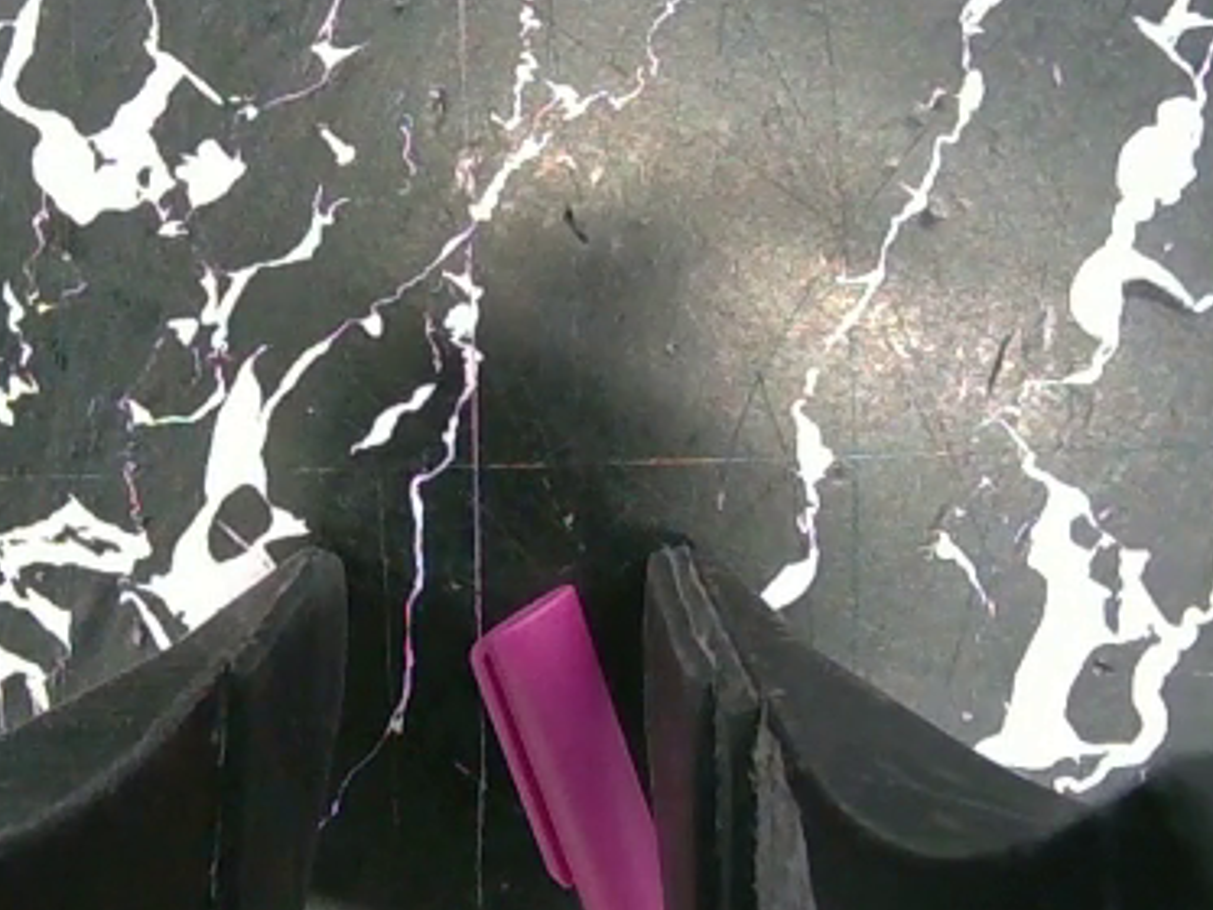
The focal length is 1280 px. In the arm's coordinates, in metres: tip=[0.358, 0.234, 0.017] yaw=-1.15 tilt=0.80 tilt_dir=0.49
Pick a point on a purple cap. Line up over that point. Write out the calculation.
Purple cap: at (541, 677)
Where the gripper would land: (495, 566)
Gap right in the picture ≈ 0.006 m
Gap up in the picture ≈ -0.011 m
Picture right, in the arm's axes = (cos(yaw), sin(yaw)) = (cos(-1.15), sin(-1.15)) = (0.408, -0.913)
Picture up, in the arm's axes = (-sin(yaw), cos(yaw)) = (0.913, 0.408)
Move = gap right · picture right + gap up · picture up = 0.006 · (0.408, -0.913) + (-0.011) · (0.913, 0.408) = (-0.008, -0.010) m
Target = tip + move = (0.358, 0.234) + (-0.008, -0.010) = (0.350, 0.224) m
Distance to move = √((-0.008)² + (-0.010)²) = 0.013 m
Lined up already (within 0.02 m)? 0.013 < 0.02, so yes
